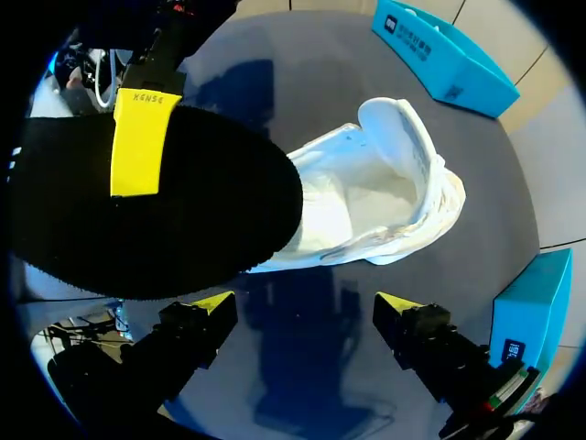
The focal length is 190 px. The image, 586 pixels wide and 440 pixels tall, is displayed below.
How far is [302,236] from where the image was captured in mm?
186

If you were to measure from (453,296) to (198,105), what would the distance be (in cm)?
52.5

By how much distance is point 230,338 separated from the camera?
198mm

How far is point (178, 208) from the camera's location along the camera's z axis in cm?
6.5

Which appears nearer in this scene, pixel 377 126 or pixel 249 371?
pixel 377 126

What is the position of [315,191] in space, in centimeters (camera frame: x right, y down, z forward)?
(0.9, -3.3, 18.5)

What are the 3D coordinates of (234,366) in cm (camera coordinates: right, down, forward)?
(-9.3, 18.4, 19.0)

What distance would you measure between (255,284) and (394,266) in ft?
0.549

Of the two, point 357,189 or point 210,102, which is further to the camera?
point 210,102

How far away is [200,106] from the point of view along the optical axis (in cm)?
25.8

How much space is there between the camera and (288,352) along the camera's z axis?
19.6 cm

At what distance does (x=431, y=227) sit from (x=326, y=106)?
227 millimetres

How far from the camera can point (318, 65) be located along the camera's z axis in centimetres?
27.8

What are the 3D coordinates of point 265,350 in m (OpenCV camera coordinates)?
(-0.049, 0.153, 0.196)

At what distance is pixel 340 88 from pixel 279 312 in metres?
0.350

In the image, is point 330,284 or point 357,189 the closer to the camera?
point 357,189

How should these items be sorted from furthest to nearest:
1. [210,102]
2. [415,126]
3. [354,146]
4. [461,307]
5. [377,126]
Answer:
1. [210,102]
2. [461,307]
3. [354,146]
4. [377,126]
5. [415,126]

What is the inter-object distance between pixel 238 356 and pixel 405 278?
0.234m

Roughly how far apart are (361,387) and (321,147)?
0.952 feet

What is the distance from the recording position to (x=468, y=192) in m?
0.236

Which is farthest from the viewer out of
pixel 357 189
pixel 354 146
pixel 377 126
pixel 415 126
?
pixel 357 189

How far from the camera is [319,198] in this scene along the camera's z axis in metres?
0.190

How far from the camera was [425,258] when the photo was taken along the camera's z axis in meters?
0.217
